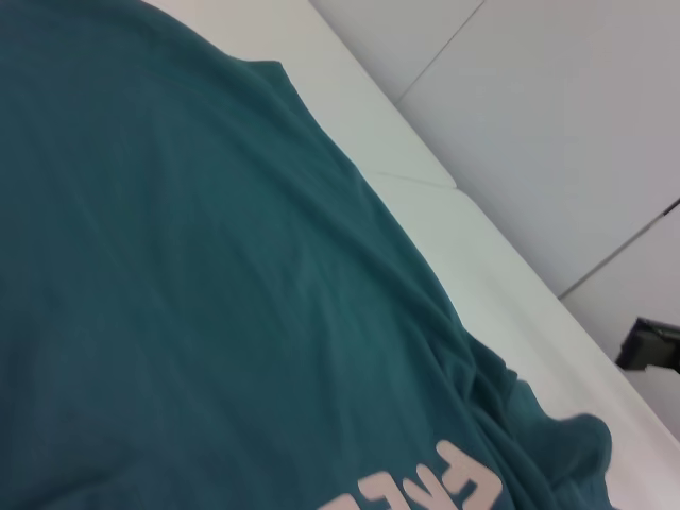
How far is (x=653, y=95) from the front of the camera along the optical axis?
2.660 ft

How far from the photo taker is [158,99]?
0.498 meters

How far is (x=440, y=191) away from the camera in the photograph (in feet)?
2.771

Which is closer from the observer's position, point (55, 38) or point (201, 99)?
point (55, 38)

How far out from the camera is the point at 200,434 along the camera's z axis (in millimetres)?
301

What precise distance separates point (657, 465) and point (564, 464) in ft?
0.827

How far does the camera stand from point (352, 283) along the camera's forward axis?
499 millimetres

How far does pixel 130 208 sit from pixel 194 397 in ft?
0.428

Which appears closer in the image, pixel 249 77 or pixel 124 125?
pixel 124 125

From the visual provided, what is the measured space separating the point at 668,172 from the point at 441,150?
0.311 meters

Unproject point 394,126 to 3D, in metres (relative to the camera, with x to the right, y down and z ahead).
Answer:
(0.088, -0.189, 0.919)

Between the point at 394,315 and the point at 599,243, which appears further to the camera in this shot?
the point at 599,243

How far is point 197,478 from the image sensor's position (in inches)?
11.10

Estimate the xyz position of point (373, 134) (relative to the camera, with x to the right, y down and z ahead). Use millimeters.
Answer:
(52, -160, 827)

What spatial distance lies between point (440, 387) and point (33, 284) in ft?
0.932

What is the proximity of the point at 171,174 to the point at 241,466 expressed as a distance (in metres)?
0.216

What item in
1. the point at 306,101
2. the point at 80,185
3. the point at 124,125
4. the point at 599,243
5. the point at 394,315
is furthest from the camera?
the point at 599,243

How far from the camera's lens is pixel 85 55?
1.540ft

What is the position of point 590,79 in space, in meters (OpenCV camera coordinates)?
(0.336, -0.236, 0.854)

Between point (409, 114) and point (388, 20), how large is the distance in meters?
0.155

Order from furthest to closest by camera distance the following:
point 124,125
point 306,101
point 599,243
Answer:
point 599,243 → point 306,101 → point 124,125

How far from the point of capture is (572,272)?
2.868ft

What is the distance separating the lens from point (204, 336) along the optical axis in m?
0.349
